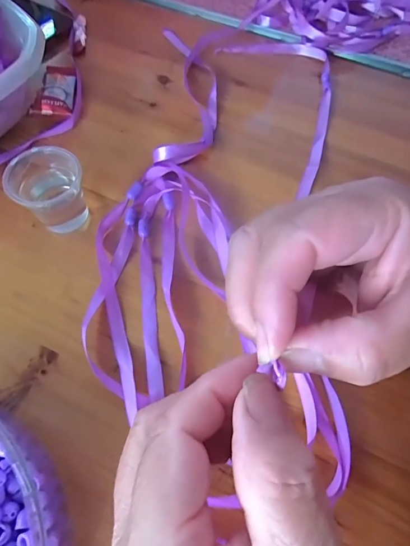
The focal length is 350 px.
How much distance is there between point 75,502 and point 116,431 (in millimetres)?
42

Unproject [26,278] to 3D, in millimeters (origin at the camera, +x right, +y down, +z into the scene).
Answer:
(-133, 4, 262)

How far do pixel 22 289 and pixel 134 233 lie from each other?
92mm

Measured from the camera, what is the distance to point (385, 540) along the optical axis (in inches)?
7.67

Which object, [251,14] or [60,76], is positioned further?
[251,14]

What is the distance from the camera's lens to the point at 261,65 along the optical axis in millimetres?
377

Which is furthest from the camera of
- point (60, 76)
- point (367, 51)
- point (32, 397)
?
point (367, 51)

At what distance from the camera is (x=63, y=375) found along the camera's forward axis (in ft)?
0.758

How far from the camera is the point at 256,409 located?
107 millimetres

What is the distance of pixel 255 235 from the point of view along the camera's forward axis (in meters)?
0.126

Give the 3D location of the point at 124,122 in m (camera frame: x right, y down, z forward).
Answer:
(-0.076, -0.144, 0.336)

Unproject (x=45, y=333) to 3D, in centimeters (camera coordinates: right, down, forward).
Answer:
(-11.1, 4.2, 24.4)

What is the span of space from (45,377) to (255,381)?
0.173 meters

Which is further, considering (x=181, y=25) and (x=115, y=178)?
(x=181, y=25)

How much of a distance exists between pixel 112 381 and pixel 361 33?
0.432 meters

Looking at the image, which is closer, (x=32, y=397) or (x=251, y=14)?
(x=32, y=397)

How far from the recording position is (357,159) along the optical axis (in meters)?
0.317

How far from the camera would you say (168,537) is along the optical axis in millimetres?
87

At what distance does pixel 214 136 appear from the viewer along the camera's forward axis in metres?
0.323

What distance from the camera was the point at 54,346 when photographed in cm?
24.0

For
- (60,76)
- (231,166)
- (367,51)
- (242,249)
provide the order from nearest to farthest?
(242,249)
(231,166)
(60,76)
(367,51)

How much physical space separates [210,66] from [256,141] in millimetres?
110

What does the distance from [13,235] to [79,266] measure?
0.205ft
